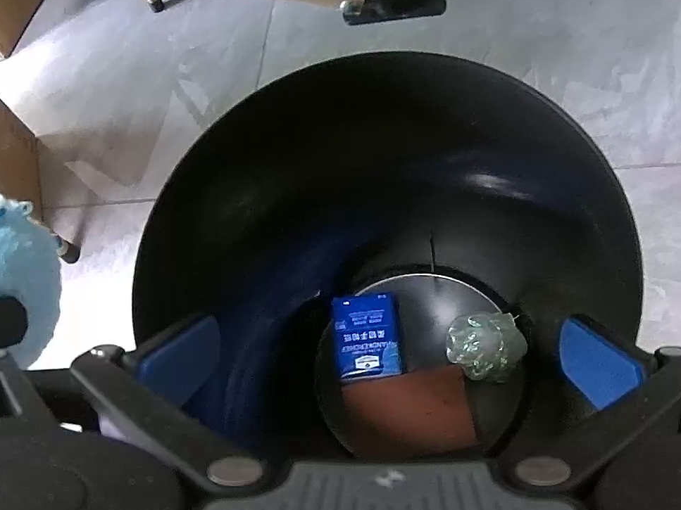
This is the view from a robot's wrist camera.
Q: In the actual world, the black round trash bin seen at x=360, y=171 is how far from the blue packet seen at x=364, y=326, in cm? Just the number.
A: 17.0
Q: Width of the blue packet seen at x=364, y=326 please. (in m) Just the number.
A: 0.054
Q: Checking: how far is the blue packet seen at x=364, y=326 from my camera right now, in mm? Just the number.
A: 444
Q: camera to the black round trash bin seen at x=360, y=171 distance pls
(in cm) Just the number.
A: 33.4
